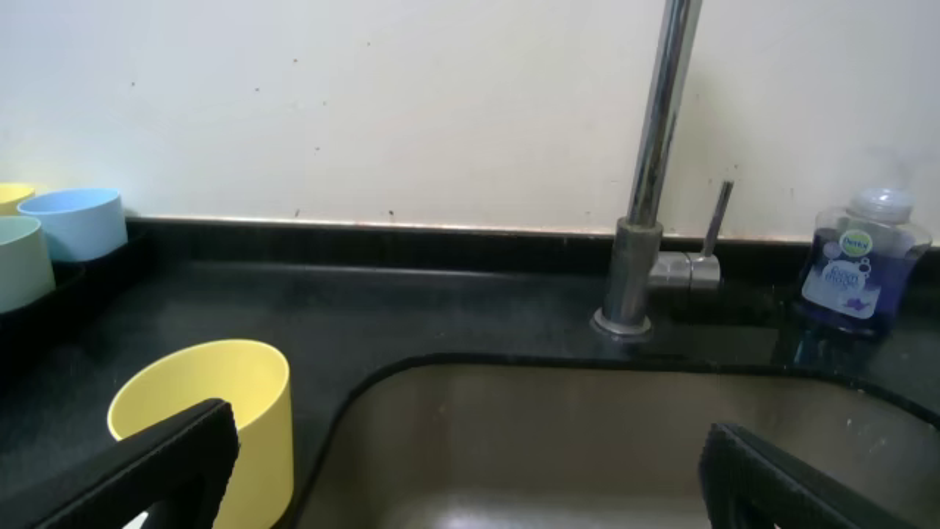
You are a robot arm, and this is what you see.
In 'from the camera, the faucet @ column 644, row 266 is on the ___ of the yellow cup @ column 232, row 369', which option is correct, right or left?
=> right
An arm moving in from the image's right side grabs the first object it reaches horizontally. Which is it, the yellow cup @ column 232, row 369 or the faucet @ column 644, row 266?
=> the faucet
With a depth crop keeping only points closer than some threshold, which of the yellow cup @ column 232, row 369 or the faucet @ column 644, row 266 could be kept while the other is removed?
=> the yellow cup
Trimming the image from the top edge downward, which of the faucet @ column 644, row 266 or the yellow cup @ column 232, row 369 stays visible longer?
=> the yellow cup
